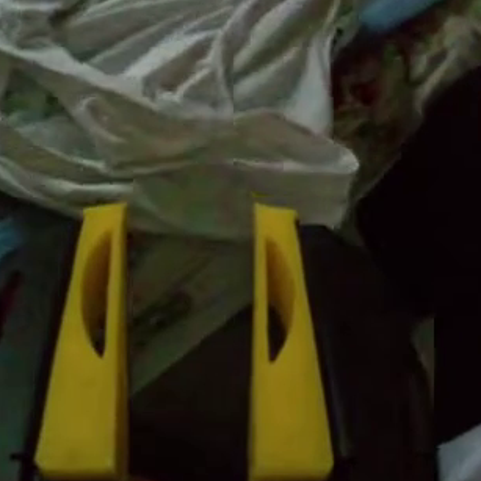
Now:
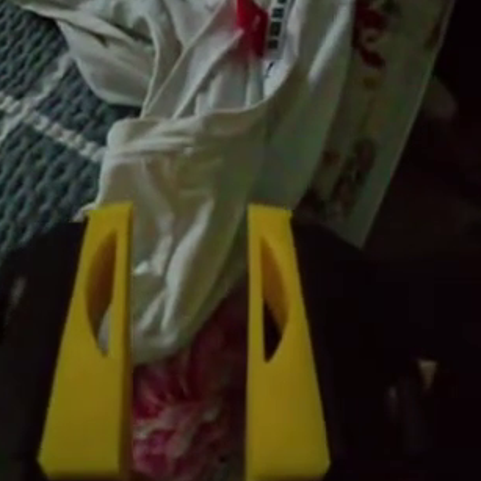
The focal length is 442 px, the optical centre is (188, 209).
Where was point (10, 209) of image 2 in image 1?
out of view
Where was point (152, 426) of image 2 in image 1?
out of view
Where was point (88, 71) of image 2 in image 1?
out of view
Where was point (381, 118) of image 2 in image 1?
[213, 280]
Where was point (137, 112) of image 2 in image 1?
out of view
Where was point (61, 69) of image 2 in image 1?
out of view
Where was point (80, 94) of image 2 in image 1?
out of view
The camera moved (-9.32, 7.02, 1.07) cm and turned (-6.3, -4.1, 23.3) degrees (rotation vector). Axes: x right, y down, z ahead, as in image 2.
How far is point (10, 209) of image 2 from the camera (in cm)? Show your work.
In image 1: out of view, so can't triangulate
Depth by eye ≈ 26.9 cm
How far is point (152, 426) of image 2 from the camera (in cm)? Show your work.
In image 1: out of view, so can't triangulate
Depth by eye ≈ 24.4 cm
